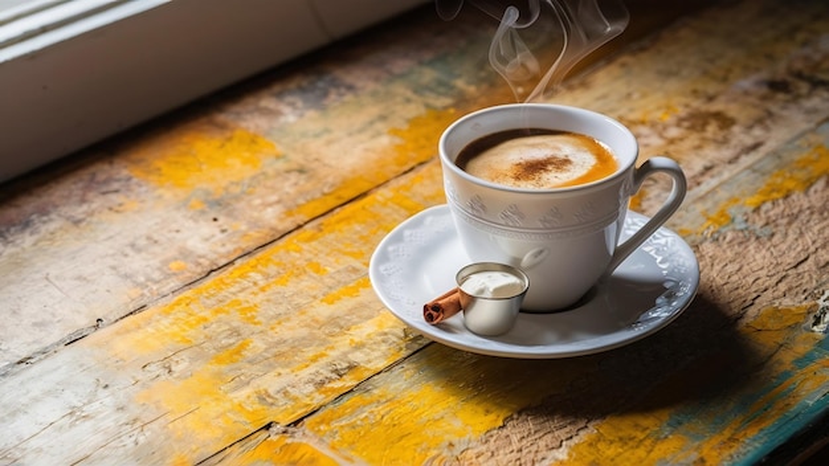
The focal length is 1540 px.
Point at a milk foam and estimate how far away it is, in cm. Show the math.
Location: (536, 160)
Edges: (464, 168), (611, 155)
Size in pixels = √((611 - 464)² + (168 - 155)²) = 148 px
Real size ≈ 6.7 cm
Depth = focal length × real size / size in pixels = 1540 × 6.7 / 148 = 69.7 cm
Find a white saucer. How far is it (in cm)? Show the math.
Location: (535, 335)
Edges: (371, 279), (689, 303)
Size in pixels = √((689 - 371)² + (303 - 279)²) = 319 px
Real size ≈ 14.2 cm
Depth = focal length × real size / size in pixels = 1540 × 14.2 / 319 = 68.6 cm
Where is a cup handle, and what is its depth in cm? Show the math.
Location: (661, 213)
Edges: (608, 273), (673, 160)
Size in pixels = √((673 - 608)² + (273 - 160)²) = 130 px
Real size ≈ 5.8 cm
Depth = focal length × real size / size in pixels = 1540 × 5.8 / 130 = 68.7 cm
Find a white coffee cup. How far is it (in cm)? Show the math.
Location: (552, 215)
Edges: (444, 180), (656, 228)
Size in pixels = √((656 - 444)² + (228 - 180)²) = 217 px
Real size ≈ 9.4 cm
Depth = focal length × real size / size in pixels = 1540 × 9.4 / 217 = 66.7 cm
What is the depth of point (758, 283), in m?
0.72
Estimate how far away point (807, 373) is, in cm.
65.9
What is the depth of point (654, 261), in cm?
70.8
